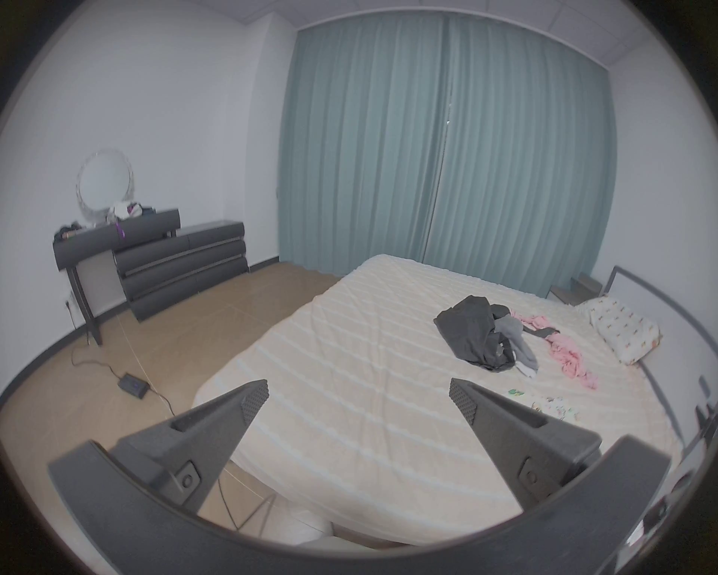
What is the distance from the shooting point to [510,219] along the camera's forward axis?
51.25 inches

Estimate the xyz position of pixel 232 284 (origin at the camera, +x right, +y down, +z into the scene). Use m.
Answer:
(-1.238, -0.033, 1.703)

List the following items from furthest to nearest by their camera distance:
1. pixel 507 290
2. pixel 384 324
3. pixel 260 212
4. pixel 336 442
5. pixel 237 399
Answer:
pixel 260 212
pixel 507 290
pixel 384 324
pixel 336 442
pixel 237 399

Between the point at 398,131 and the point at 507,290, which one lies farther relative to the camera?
the point at 398,131

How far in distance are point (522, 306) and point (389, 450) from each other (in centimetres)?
115.9

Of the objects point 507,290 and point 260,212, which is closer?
point 507,290

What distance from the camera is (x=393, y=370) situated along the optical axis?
50.9 centimetres

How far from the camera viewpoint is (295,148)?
5.536ft

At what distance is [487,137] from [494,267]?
1090 mm

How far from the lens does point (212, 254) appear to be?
1.477 metres

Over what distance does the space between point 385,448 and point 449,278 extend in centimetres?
115.5

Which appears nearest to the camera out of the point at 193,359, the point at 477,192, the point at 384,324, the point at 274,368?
the point at 274,368

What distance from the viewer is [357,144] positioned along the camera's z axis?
59.58 inches

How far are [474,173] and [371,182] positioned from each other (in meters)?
0.884

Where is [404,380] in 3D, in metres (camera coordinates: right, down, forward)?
(0.124, 0.248, 0.479)

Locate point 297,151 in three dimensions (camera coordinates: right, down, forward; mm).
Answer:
(-628, -1401, 1697)

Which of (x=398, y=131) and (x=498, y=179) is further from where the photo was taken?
(x=398, y=131)

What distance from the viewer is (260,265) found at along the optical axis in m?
2.082

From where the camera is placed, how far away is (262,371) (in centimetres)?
44.4

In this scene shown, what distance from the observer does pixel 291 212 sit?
2.006 meters

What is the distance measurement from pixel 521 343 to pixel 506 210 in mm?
1301

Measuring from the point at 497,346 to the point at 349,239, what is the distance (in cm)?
165.3

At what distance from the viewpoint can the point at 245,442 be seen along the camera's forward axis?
10.96 inches
